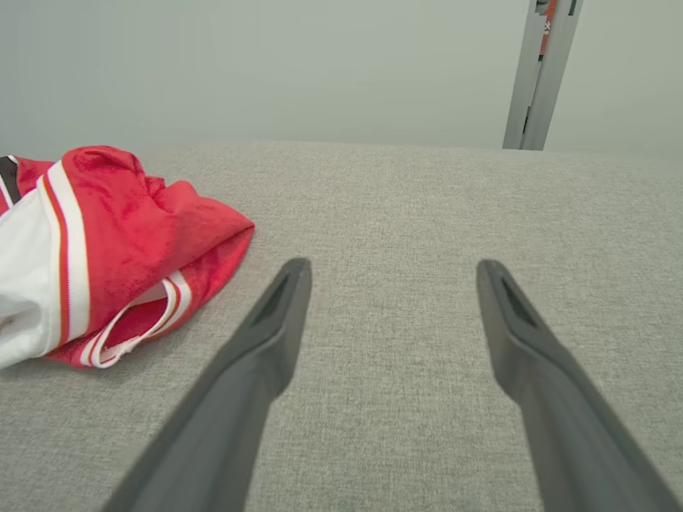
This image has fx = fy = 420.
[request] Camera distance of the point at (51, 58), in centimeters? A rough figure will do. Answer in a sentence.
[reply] The point at (51, 58) lies at roughly 69 cm from the camera.
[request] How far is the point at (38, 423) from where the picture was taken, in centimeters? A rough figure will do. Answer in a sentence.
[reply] From the viewpoint of this photo, the point at (38, 423) is 20 cm away.
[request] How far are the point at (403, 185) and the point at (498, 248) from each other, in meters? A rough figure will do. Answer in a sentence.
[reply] The segment joining the point at (403, 185) and the point at (498, 248) has a length of 0.11 m.
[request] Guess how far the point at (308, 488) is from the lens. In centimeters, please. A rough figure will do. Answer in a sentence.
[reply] Relative to the camera, the point at (308, 488) sits at a depth of 17 cm.
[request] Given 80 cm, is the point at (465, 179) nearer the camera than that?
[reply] yes
